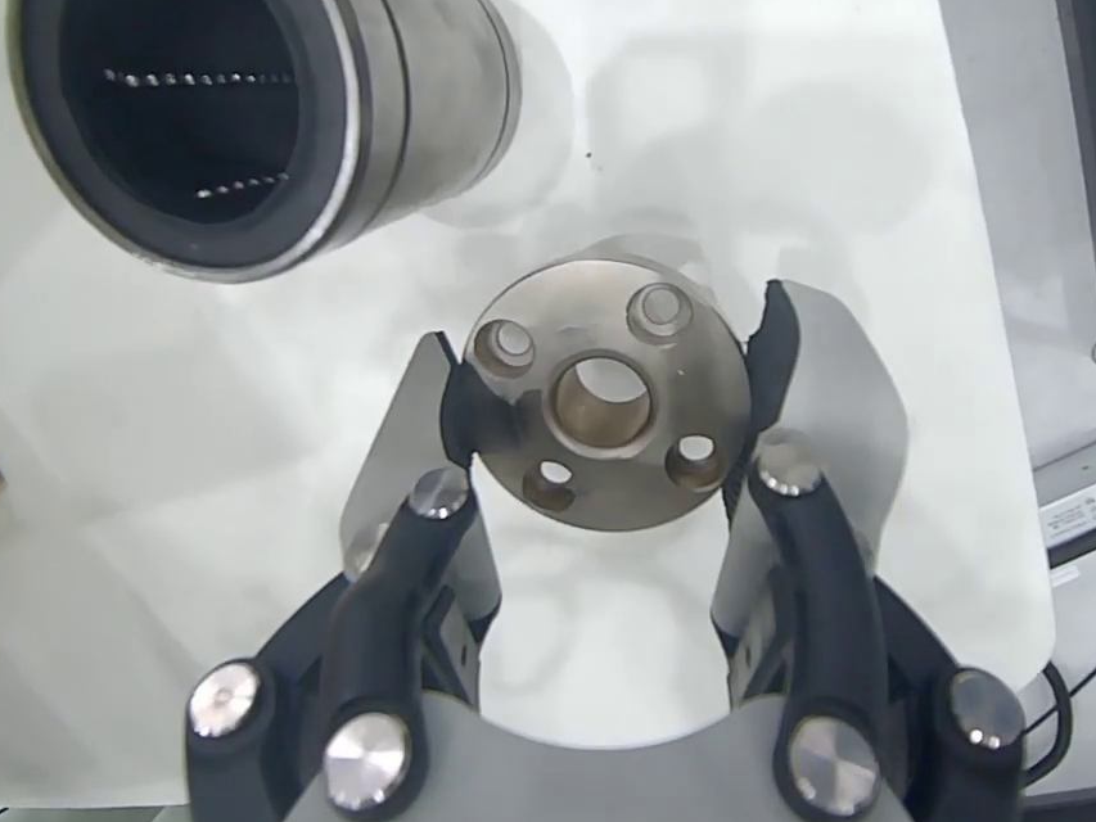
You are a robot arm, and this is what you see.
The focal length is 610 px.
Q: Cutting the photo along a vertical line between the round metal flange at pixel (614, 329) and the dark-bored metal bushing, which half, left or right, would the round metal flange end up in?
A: right
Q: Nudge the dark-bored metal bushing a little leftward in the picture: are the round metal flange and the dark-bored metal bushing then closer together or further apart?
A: further apart
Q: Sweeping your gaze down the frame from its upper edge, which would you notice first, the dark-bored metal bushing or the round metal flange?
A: the dark-bored metal bushing
